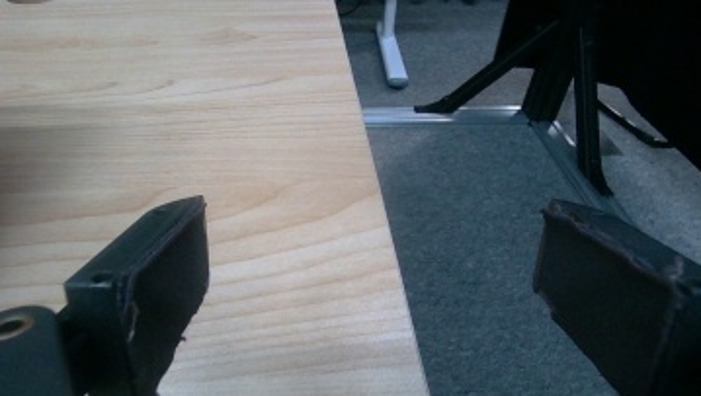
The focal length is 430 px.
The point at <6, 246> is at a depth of 6.0 in.
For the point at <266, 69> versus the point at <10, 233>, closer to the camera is the point at <10, 233>.
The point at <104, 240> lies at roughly 6.1 in from the camera.
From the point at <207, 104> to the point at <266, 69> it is 2.0 in.
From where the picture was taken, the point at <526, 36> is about 48.4 in away.
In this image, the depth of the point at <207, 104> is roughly 9.1 in.
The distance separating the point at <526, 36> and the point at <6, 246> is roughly 52.6 in.
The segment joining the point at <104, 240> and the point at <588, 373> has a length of 33.1 in.
